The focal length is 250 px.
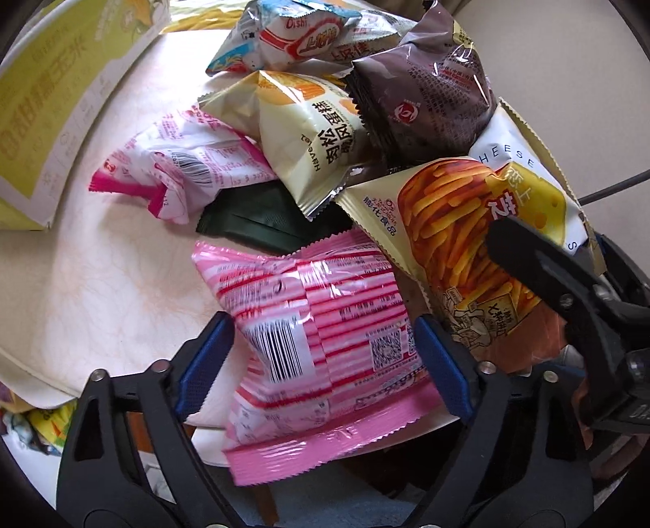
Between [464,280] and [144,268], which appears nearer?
[464,280]

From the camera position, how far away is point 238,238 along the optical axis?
13.4cm

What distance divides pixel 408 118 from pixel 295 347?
10.0cm

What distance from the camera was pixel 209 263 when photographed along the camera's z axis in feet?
0.320

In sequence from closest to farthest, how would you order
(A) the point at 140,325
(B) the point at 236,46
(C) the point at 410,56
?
(C) the point at 410,56 → (A) the point at 140,325 → (B) the point at 236,46

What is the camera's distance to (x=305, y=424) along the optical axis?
87 millimetres

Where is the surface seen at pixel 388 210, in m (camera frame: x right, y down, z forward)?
(0.028, -0.017, 0.108)

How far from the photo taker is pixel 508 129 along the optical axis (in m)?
0.088

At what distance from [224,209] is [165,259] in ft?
0.150

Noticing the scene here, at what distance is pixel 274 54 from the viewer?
0.497ft

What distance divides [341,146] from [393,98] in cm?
3.7

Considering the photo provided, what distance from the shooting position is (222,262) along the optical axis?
9.8 centimetres

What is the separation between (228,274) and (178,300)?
52mm

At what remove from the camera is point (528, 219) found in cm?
7.3

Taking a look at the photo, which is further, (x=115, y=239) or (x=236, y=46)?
(x=236, y=46)

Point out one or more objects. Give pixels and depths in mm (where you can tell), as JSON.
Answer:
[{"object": "cream packet", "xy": [309, 138], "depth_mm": 110}, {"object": "dark green packet", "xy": [260, 219], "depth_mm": 133}, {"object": "Oishi cheese-stick bag", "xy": [459, 232], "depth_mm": 89}, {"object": "pale table", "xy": [102, 284]}, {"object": "brown packet", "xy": [427, 98], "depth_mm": 83}, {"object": "pink-white packet", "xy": [191, 167], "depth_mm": 102}]

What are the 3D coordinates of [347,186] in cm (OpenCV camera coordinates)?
(1.1, -2.9, 11.3)

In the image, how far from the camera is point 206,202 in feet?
0.377
